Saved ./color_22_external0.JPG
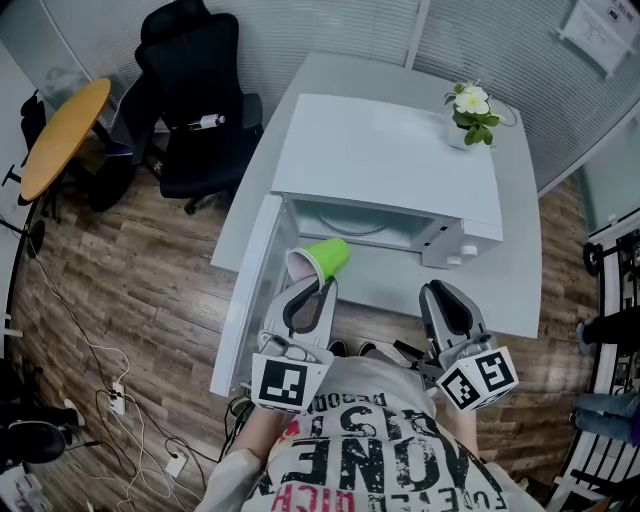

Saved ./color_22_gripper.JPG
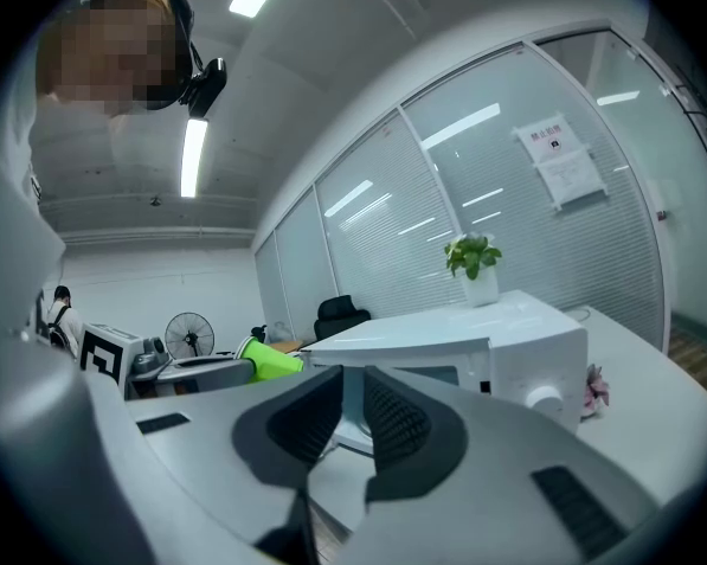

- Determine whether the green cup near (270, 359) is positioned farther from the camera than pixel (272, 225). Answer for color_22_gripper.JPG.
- no
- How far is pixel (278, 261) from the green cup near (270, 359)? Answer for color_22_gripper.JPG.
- approx. 2.45 m
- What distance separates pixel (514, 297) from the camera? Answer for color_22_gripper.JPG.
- approx. 0.26 m
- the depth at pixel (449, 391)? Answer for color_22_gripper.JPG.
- approx. 0.07 m
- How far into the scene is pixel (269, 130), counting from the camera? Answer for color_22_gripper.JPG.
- approx. 1.97 m
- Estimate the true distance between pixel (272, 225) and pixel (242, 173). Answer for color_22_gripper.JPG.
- approx. 1.25 m
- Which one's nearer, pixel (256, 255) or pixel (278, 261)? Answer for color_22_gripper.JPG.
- pixel (278, 261)
